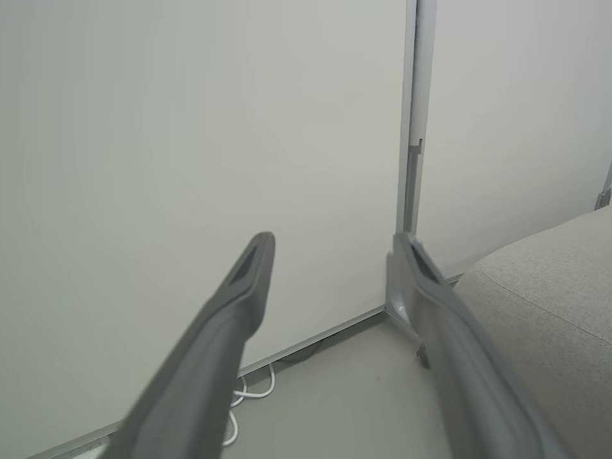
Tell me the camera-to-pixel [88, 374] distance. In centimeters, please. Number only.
55.3
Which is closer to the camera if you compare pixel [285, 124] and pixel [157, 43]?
pixel [157, 43]
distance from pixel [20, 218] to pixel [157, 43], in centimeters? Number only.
29.7
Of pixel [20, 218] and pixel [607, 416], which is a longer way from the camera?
pixel [20, 218]
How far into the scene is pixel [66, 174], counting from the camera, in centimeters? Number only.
44.6
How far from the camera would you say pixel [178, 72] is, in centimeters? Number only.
45.6
